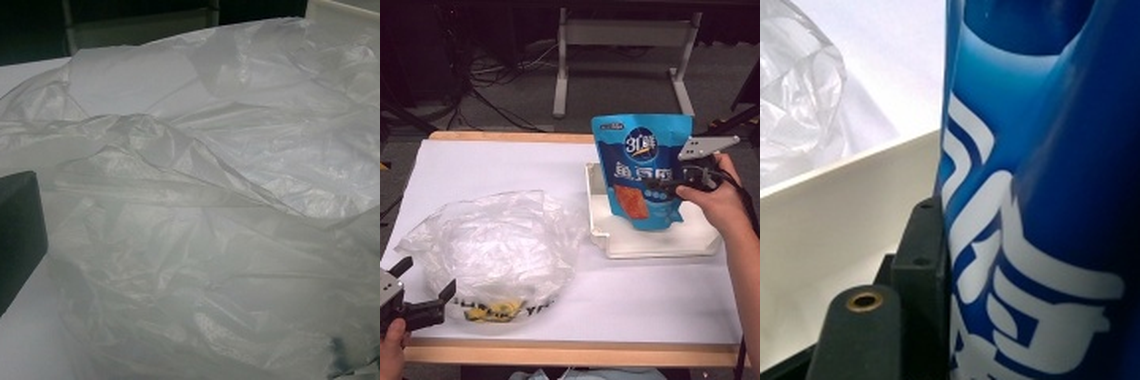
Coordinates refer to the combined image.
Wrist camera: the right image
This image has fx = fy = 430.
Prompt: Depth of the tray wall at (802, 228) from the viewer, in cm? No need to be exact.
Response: Around 22 cm

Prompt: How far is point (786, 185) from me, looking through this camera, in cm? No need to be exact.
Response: Around 20 cm

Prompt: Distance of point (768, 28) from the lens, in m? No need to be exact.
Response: Around 0.31 m

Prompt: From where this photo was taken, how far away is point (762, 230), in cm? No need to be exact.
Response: Around 20 cm

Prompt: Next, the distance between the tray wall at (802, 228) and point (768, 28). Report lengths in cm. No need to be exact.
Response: Around 17 cm

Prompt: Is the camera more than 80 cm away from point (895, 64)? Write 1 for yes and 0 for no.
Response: 0

